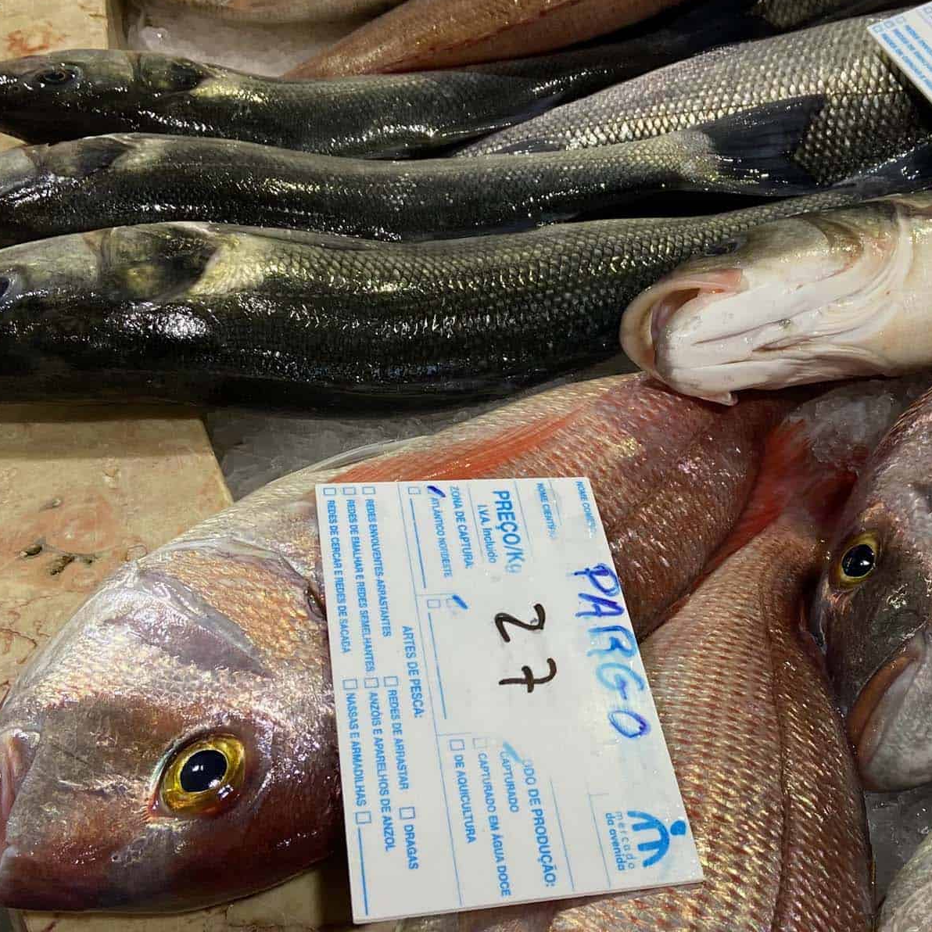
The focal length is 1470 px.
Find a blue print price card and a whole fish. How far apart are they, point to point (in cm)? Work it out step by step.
Blue print price card: at (492, 701), depth ≈ 43.6 cm
Whole fish: at (307, 102), depth ≈ 69.8 cm
Offset across the image ≈ 25.5 cm
Depth offset = 69.8 − 43.6 = 26.2 cm
Straight-line distance = √(offset across the image² + depth offset²) = √(25.5² + 26.2²) = 36.6 cm
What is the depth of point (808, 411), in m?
0.59
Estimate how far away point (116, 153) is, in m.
0.63
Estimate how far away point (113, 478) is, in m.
0.57
